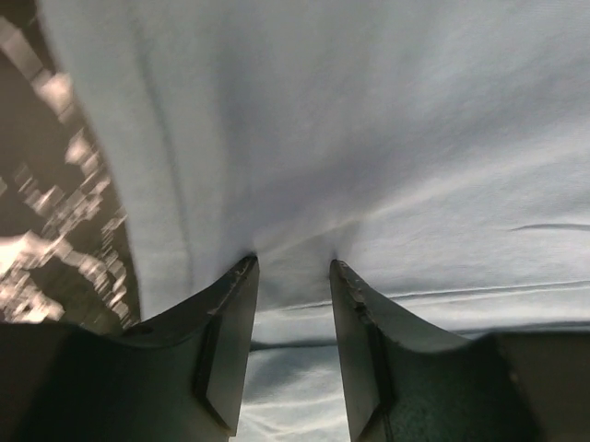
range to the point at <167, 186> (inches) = 5.3
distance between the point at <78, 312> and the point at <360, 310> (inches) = 5.3
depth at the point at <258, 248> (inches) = 5.9
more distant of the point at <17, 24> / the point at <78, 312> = point at <78, 312>
